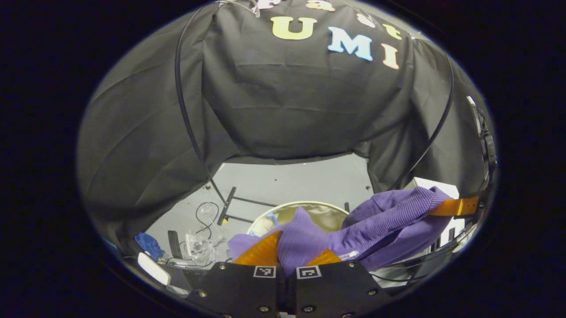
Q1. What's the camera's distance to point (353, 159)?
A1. Roughly 120.8 cm.

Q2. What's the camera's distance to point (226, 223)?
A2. Roughly 84.2 cm.

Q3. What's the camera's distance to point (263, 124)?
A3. Roughly 101.6 cm.

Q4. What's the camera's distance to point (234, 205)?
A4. Roughly 95.9 cm.

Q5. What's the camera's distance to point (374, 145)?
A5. Roughly 105.3 cm.

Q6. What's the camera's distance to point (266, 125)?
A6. Roughly 101.6 cm.

